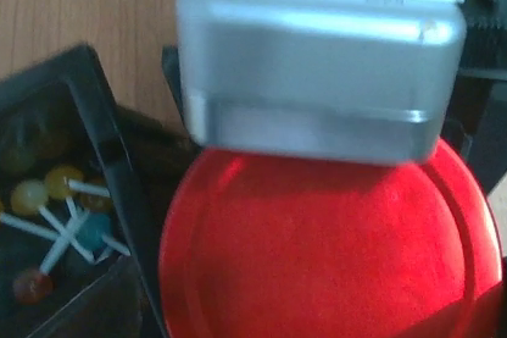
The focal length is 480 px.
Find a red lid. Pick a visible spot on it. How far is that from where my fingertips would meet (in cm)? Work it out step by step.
Where the fingertips would meet: at (317, 289), depth ~ 9.5 cm
Red lid: at (324, 282), depth ~ 8.6 cm
Forward = object depth - fingertip depth = 8.6 - 9.5 = -0.9 cm
Right of the fingertips ~ 0.1 cm
Down from the fingertips ~ -0.4 cm
Straight-line distance = sqrt(forward**2 + right**2 + down**2) = sqrt((-0.9)**2 + 0.1**2 + (-0.4)**2) = 1.0 cm
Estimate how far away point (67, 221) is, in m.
0.20
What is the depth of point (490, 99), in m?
0.13
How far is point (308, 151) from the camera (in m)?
0.07
